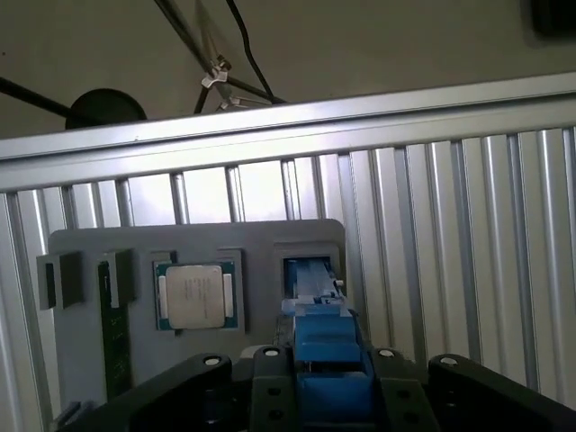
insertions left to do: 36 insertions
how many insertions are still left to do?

there are 36 insertions left to do.

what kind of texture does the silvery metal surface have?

long parallel ridges and grooves

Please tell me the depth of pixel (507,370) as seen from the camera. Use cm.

~25.7 centimetres

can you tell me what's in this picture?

a gripper with blue fingers is reaching over a grey fixture that holds a computer processor and a green circuit stick, all on a ridged metal surface.

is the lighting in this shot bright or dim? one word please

dim

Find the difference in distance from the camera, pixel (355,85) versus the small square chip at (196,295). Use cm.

~82.5 centimetres

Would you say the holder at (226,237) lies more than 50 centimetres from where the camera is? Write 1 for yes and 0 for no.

0

